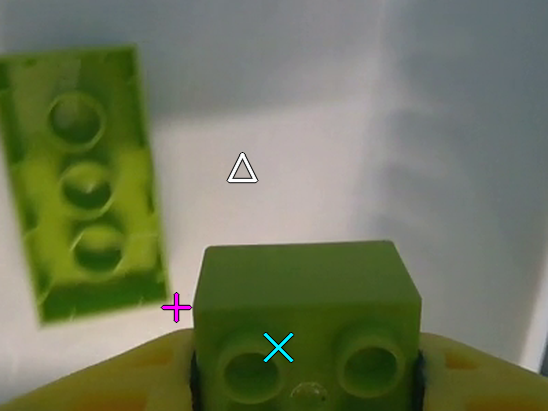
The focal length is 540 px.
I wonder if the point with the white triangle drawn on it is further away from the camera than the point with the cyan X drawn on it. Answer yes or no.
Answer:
yes
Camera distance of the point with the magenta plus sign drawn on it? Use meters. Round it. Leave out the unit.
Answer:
0.15
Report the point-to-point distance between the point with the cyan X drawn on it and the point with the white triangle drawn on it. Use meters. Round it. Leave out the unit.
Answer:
0.08
